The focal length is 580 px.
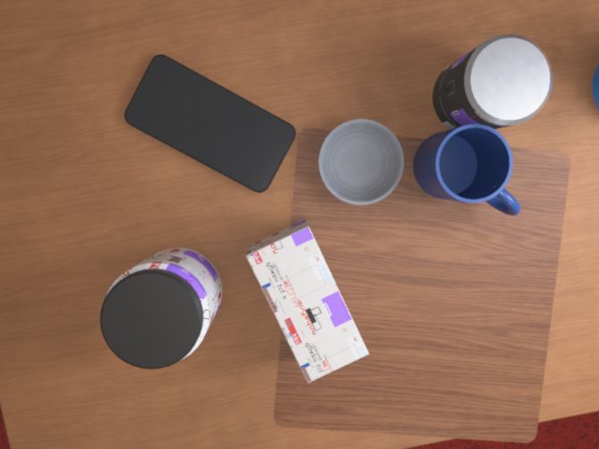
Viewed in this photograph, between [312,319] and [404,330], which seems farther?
[404,330]

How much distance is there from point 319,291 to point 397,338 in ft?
0.437

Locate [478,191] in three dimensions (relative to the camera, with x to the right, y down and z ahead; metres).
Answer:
(0.168, -0.031, 0.536)

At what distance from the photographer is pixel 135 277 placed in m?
0.454

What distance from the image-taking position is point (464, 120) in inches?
20.14

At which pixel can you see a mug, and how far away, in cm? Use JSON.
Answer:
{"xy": [467, 167], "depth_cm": 57.5}

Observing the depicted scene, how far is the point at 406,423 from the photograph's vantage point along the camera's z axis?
60.0 centimetres

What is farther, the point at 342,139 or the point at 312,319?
the point at 342,139

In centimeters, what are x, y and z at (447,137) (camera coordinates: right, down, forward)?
(12.6, -7.4, 48.8)

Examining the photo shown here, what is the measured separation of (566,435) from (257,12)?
4.442 ft

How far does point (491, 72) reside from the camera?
0.463 meters

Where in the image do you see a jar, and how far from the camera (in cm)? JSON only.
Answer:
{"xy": [161, 308], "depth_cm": 45.6}

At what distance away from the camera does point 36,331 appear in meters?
0.582

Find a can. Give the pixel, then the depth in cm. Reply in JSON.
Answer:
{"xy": [494, 84], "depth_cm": 46.4}

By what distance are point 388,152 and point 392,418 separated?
0.905ft

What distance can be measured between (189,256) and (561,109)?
39.8 cm

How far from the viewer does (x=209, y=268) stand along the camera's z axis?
551 mm

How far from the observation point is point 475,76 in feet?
1.520

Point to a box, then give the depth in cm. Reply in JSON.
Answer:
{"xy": [306, 301], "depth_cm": 50.7}

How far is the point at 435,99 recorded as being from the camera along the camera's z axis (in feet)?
1.829
